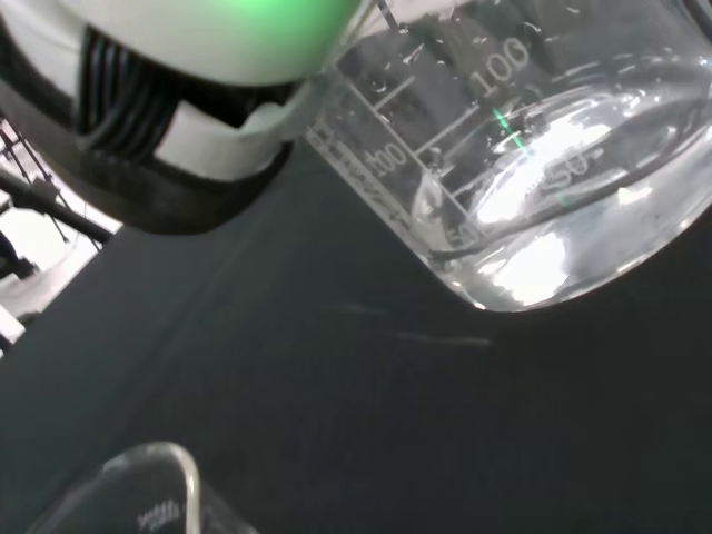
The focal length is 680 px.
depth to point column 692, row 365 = 26.0 centimetres.
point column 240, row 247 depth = 56.2 centimetres.
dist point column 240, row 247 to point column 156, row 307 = 8.3 centimetres.
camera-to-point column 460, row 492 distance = 26.7 centimetres.
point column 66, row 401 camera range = 50.0 centimetres.
